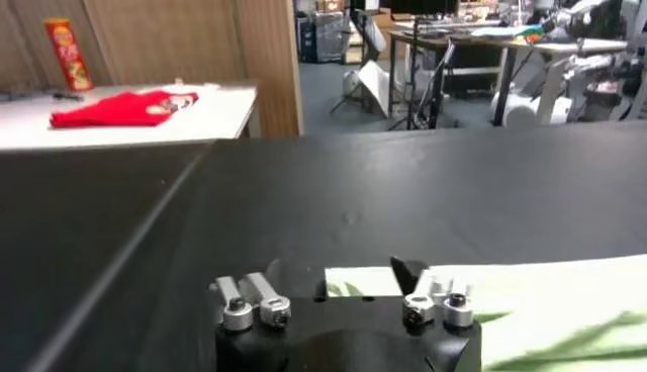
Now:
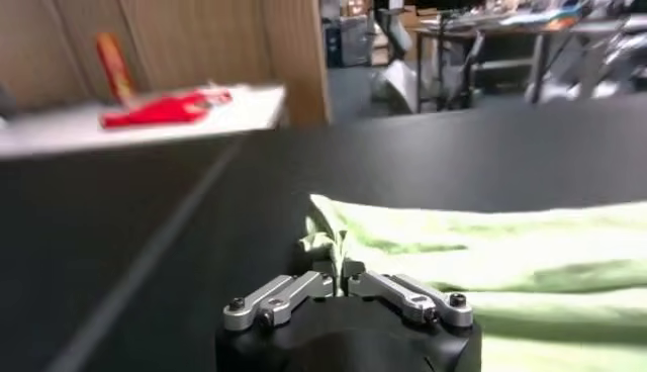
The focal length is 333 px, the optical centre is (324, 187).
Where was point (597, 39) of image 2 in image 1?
[558, 59]
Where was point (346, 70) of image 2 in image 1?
[319, 66]
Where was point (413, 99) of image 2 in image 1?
[385, 101]
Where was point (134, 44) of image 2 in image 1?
[94, 32]
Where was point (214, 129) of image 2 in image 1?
[178, 134]
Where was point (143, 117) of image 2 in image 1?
[100, 117]
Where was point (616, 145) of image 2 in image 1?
[574, 174]
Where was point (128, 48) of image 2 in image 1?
[87, 35]
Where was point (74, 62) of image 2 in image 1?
[22, 44]
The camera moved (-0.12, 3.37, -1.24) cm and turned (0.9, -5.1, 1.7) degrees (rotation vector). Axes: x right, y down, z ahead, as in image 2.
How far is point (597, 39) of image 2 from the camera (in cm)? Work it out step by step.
In image 1: (558, 59)
Lens distortion: small
With the camera's turn undone = (558, 59) rotated by (-0.9, 5.1, -1.7) degrees = (599, 48)
Parallax in y = 48 − 39 = 9 px, too small to triangulate
Depth ≈ 134.5 cm
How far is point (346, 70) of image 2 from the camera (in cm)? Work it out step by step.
In image 1: (319, 66)
Lens distortion: small
With the camera's turn undone = (319, 66) rotated by (-0.9, 5.1, -1.7) degrees = (345, 71)
Parallax in x = 345 − 346 = -1 px, too small to triangulate
Depth ≈ 577.5 cm
